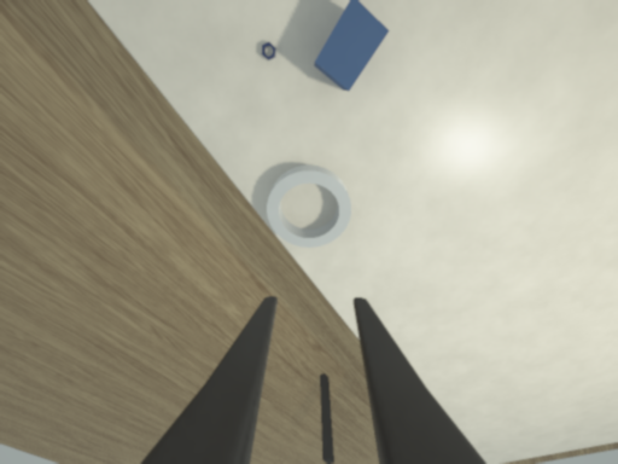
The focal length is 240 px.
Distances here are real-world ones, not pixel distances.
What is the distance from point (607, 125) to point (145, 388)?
109.46 inches

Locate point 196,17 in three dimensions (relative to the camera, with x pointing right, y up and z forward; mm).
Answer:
(-106, 201, 229)

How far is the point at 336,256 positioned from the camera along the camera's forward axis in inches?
14.51

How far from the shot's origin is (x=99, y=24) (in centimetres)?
82.4

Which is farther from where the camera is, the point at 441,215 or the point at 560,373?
the point at 560,373

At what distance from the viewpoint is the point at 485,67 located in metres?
0.247

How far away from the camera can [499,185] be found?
31.1cm

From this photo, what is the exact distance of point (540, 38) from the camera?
23.5 centimetres

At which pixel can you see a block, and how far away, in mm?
(350,45), 205 mm

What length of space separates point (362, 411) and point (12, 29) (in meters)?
3.048

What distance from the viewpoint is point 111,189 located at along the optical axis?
112.1 centimetres

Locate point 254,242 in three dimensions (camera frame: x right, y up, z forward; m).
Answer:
(-0.286, -0.053, 1.266)

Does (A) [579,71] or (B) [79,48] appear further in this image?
(B) [79,48]

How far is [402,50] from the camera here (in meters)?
0.240

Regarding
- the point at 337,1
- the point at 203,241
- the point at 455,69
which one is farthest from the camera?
the point at 203,241

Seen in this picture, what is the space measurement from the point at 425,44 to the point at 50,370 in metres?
2.934

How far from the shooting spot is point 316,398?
206.0cm

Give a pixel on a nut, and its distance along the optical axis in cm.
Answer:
(263, 51), 23.6 cm

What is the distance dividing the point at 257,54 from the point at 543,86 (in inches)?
11.78
